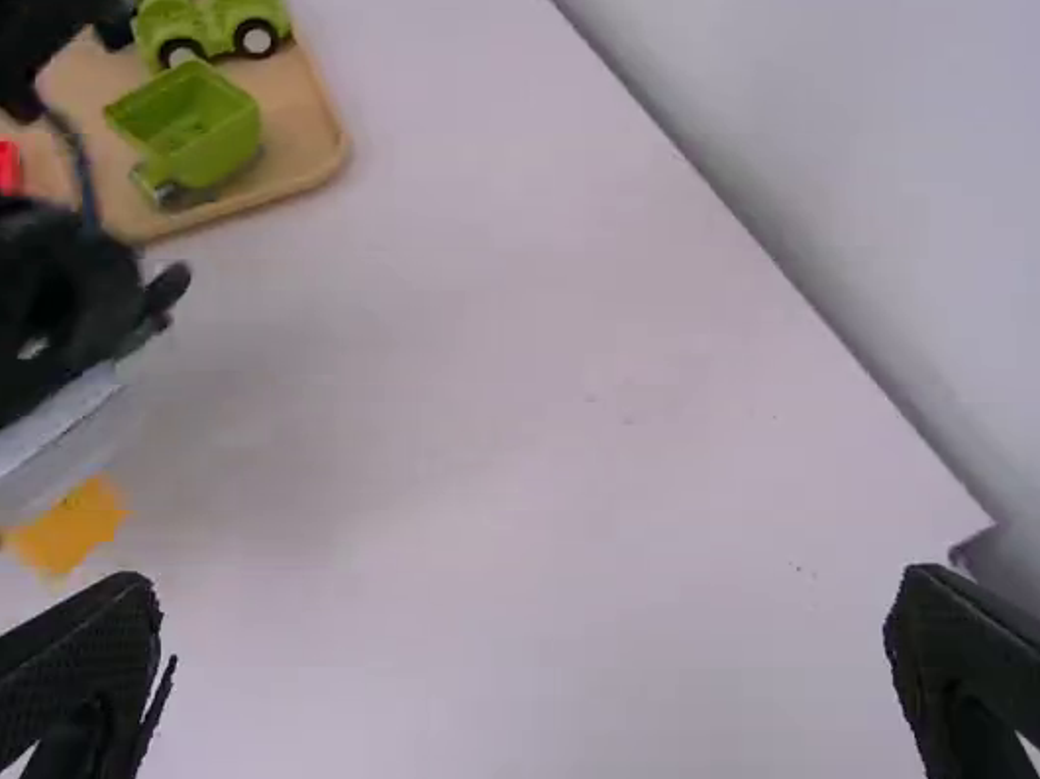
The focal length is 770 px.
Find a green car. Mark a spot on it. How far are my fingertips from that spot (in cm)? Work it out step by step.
Where the fingertips would meet: pixel (530, 613), depth: about 9.5 cm
Green car: pixel (240, 18), depth: about 49.2 cm
Ahead = object depth - fingertip depth = 49.2 - 9.5 = 39.7 cm
Right of the fingertips: about -18.3 cm
Down from the fingertips: about -23.6 cm
Straight-line distance = sqrt(ahead^2 + right^2 + down^2) = sqrt(39.7^2 + (-18.3)^2 + (-23.6)^2) = 49.7 cm
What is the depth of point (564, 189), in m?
0.446
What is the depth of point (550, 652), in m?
0.301
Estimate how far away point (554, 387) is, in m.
0.370
